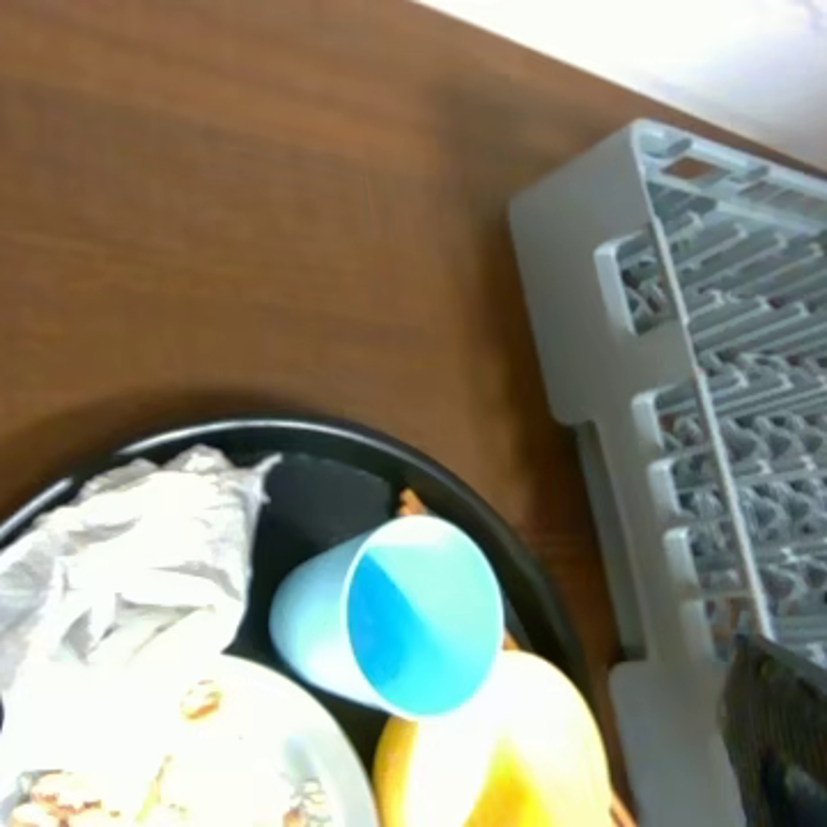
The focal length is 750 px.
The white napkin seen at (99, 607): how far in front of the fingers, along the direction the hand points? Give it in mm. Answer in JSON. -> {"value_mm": 135}
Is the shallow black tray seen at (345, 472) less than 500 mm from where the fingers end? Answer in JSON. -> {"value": true}
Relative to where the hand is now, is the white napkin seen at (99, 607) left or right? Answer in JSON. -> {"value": "left"}
